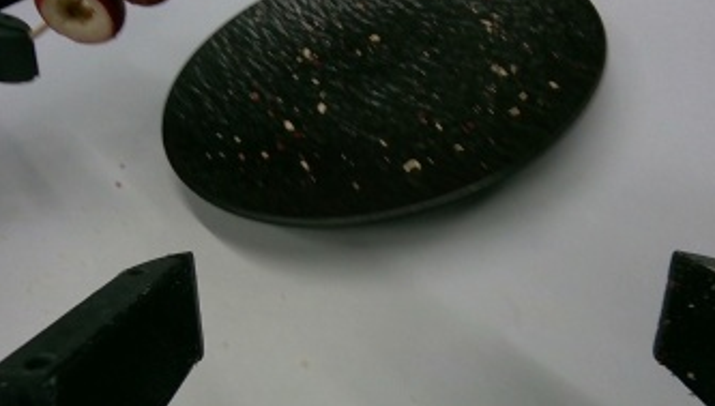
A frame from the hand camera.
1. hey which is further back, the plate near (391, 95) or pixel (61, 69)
Pixel (61, 69)
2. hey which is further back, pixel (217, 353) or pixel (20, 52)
Pixel (20, 52)
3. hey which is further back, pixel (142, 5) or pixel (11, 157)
Pixel (11, 157)
